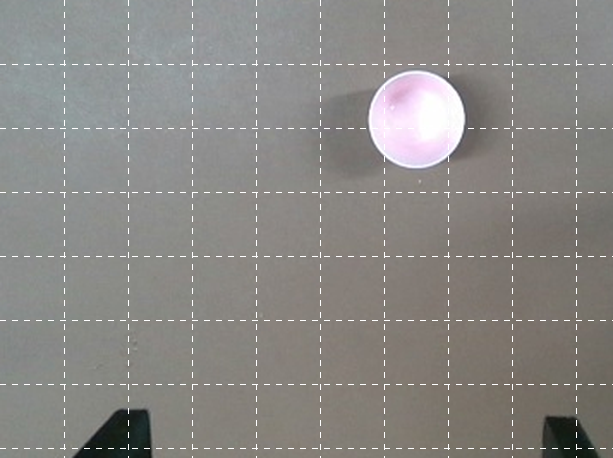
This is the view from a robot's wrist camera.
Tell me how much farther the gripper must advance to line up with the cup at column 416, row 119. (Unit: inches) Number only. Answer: 16.8
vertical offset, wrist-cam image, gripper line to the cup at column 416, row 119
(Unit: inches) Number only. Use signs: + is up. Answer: 3.8
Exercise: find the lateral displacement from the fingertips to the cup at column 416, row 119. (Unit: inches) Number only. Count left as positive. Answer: -1.3
